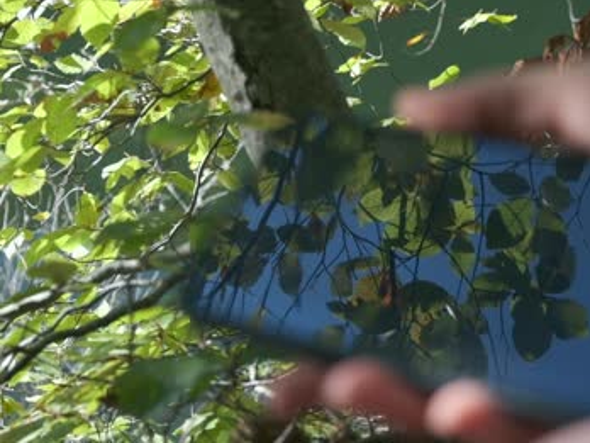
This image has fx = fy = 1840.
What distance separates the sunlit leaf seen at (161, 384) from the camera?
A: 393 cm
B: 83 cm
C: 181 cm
B

